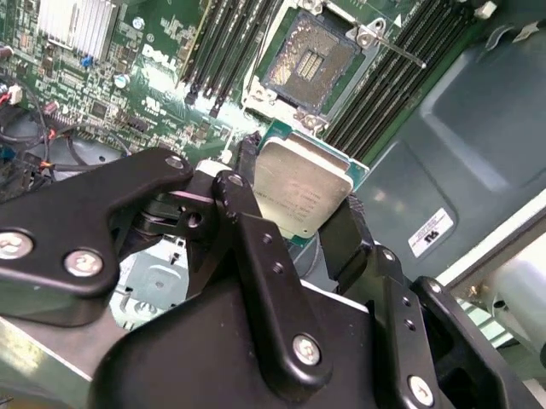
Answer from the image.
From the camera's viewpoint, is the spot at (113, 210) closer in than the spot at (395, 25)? Yes.
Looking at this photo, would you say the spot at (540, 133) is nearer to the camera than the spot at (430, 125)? Yes.
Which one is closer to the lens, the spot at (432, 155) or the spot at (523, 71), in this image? The spot at (523, 71).
